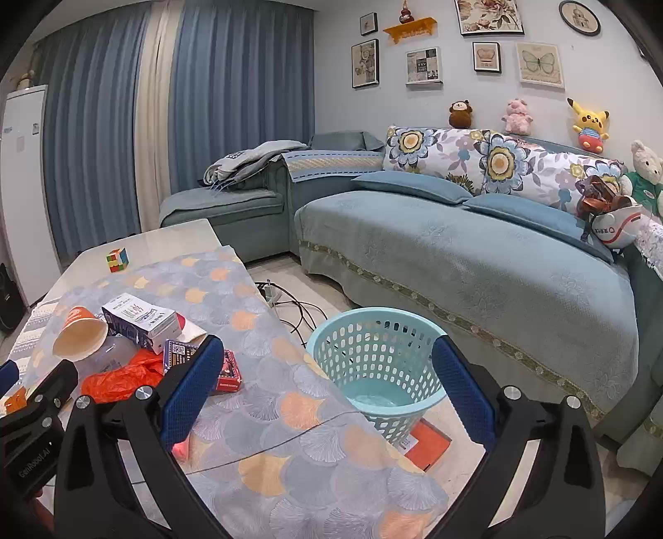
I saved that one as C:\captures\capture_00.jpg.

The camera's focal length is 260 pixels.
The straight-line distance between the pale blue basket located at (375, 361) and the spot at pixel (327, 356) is 149 millimeters.
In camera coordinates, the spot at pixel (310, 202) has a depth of 1247 millimeters.
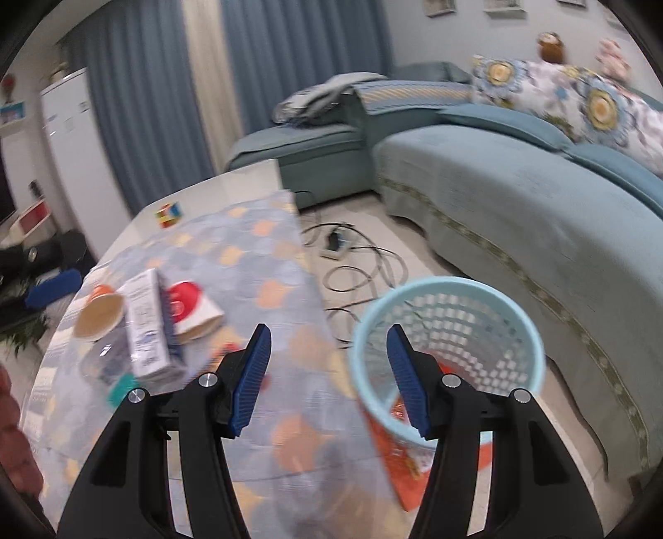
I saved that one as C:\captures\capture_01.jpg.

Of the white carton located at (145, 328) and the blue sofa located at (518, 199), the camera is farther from the blue sofa.
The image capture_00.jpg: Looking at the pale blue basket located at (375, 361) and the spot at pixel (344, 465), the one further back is the pale blue basket located at (375, 361).
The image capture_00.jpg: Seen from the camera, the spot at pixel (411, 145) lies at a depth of 1289 millimeters.
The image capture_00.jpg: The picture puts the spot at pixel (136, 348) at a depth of 274 millimeters.
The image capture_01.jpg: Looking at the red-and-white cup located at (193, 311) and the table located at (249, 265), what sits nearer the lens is the red-and-white cup.
